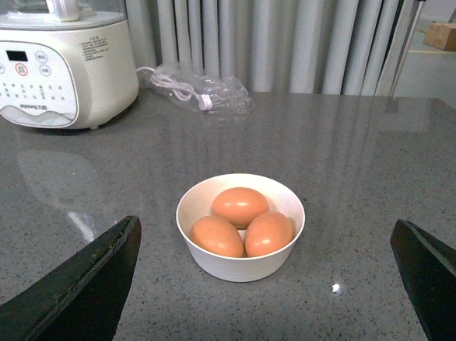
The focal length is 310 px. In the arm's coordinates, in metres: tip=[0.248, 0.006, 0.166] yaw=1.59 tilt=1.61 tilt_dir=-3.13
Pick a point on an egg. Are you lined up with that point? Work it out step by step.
Egg: pixel (269, 232)
Going straight down, the gripper lands: below the picture
Error right in the picture ~ 0.018 m
Error up in the picture ~ 0.127 m
Picture right, in the arm's axes = (cos(yaw), sin(yaw)) = (cos(1.59), sin(1.59)) = (-0.019, 1.000)
Picture up, in the arm's axes = (-sin(yaw), cos(yaw)) = (-1.000, -0.019)
Move = error right * picture right + error up * picture up = 0.018 * (-0.019, 1.000) + 0.127 * (-1.000, -0.019) = (-0.127, 0.016) m
Goal = tip + move = (0.248, 0.006) + (-0.127, 0.016) = (0.121, 0.022) m
Length of the move = sqrt((-0.127)**2 + 0.016**2) = 0.128 m
Lined up (within 0.02 m)? 0.128 >= 0.02, so no
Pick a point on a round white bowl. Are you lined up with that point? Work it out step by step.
Round white bowl: pixel (194, 204)
Going straight down, the gripper lands: below the picture
Error right in the picture ~ -0.052 m
Error up in the picture ~ 0.179 m
Picture right, in the arm's axes = (cos(yaw), sin(yaw)) = (cos(1.59), sin(1.59)) = (-0.019, 1.000)
Picture up, in the arm's axes = (-sin(yaw), cos(yaw)) = (-1.000, -0.019)
Move = error right * picture right + error up * picture up = -0.052 * (-0.019, 1.000) + 0.179 * (-1.000, -0.019) = (-0.178, -0.055) m
Goal = tip + move = (0.248, 0.006) + (-0.178, -0.055) = (0.070, -0.049) m
Length of the move = sqrt((-0.178)**2 + (-0.055)**2) = 0.186 m
Lined up (within 0.02 m)? 0.186 >= 0.02, so no
